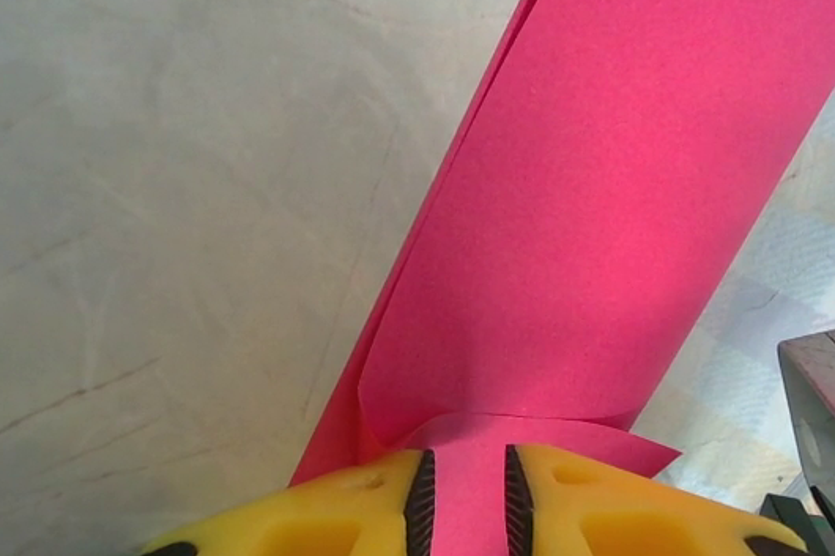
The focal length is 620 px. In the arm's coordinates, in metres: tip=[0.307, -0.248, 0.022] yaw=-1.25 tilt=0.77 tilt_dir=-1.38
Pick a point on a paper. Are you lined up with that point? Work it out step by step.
Paper: at (698, 5)
Spot straight below the gripper: (441, 453)
Gap right in the picture ~ 0.054 m
Gap up in the picture ~ 0.060 m
Picture right, in the arm's axes = (cos(yaw), sin(yaw)) = (cos(-1.25), sin(-1.25)) = (0.315, -0.949)
Picture up, in the arm's axes = (-sin(yaw), cos(yaw)) = (0.949, 0.315)
Move = gap right * picture right + gap up * picture up = 0.054 * (0.315, -0.949) + 0.060 * (0.949, 0.315) = (0.074, -0.032) m
Target = tip + move = (0.307, -0.248) + (0.074, -0.032) = (0.381, -0.280) m
Distance to move = sqrt(0.074**2 + (-0.032)**2) = 0.081 m
Lined up (within 0.02 m)? 0.081 >= 0.02, so no
